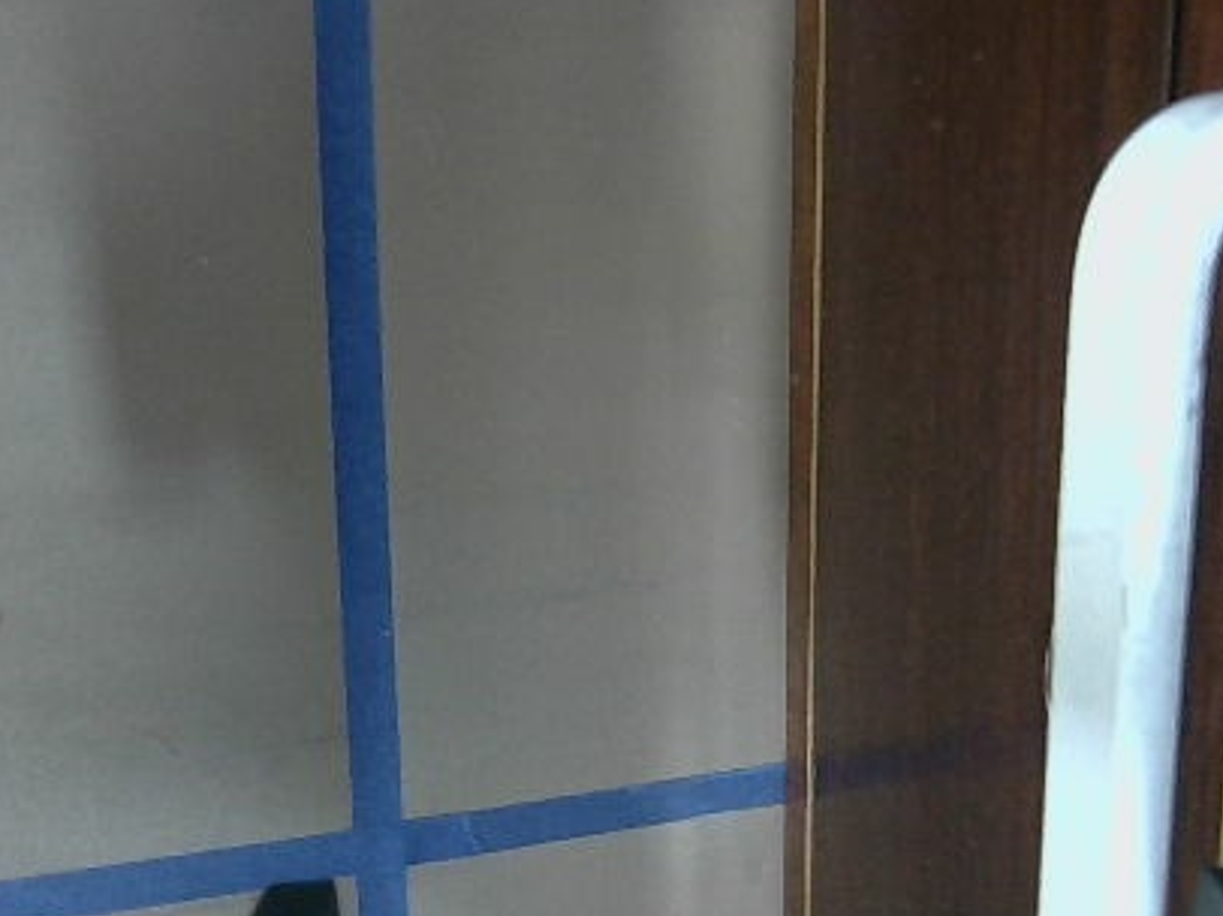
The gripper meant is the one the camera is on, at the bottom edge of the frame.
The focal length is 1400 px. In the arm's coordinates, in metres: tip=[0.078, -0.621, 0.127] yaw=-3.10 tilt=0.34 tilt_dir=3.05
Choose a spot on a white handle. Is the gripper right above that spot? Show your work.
White handle: at (1125, 583)
Where the gripper would land: (501, 594)
Gap right in the picture: about 0.028 m
Gap up in the picture: about 0.042 m
Picture right, in the arm's axes = (cos(yaw), sin(yaw)) = (cos(-3.10), sin(-3.10)) = (-0.999, -0.042)
Picture up, in the arm's axes = (-sin(yaw), cos(yaw)) = (0.042, -0.999)
Move = gap right * picture right + gap up * picture up = 0.028 * (-0.999, -0.042) + 0.042 * (0.042, -0.999) = (-0.026, -0.043) m
Target = tip + move = (0.078, -0.621) + (-0.026, -0.043) = (0.052, -0.664) m
Length of the move = sqrt((-0.026)^2 + (-0.043)^2) = 0.050 m
Lined up (within 0.02 m)? 0.050 >= 0.02, so no
